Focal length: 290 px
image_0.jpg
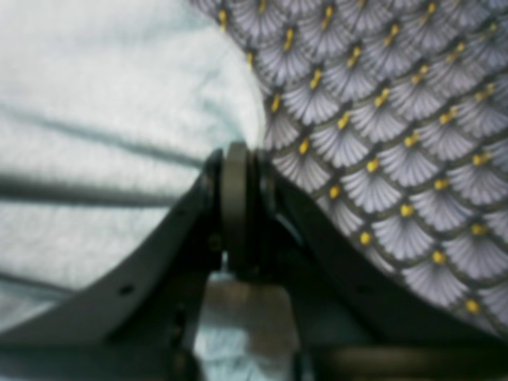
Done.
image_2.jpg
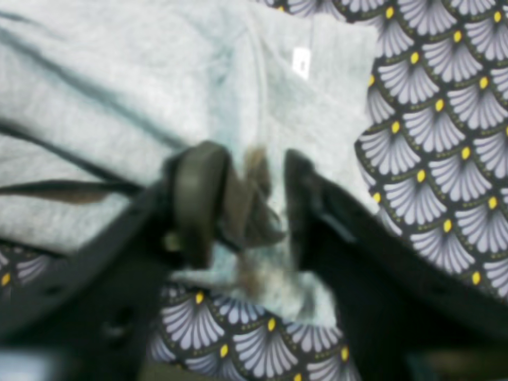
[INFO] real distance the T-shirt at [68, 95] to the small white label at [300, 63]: 10.8 cm
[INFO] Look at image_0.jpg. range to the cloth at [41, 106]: 13.8 cm
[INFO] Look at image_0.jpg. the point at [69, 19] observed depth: 14.3 cm
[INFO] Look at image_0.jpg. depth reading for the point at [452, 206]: 16.2 cm
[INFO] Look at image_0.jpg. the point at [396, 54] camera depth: 17.3 cm
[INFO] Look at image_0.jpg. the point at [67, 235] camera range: 13.2 cm
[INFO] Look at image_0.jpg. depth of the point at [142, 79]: 14.3 cm
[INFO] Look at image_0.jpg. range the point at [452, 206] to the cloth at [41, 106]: 22.0 cm
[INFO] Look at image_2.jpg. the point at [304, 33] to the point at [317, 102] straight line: 3.5 cm
